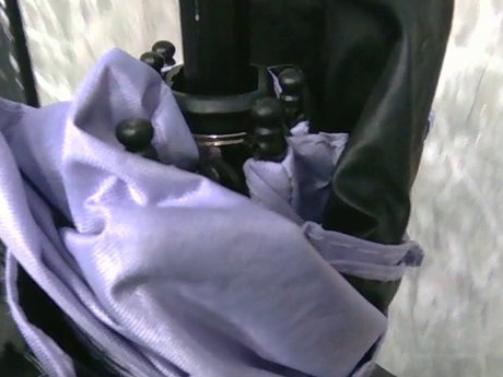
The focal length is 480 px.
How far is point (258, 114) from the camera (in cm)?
7.4
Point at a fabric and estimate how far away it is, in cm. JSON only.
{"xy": [187, 269], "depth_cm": 6.4}
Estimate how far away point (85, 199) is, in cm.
6.7
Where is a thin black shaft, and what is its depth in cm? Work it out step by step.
Position in the image: (222, 14)
Edge pixels: (183, 42), (249, 39)
Apparent size = sqrt((249 - 183)^2 + (42 - 39)^2) = 66 px
Real size: about 1.1 cm
Depth = focal length * real size / apparent size = 480 * 1.1 / 66 = 8.0 cm
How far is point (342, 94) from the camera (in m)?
0.079
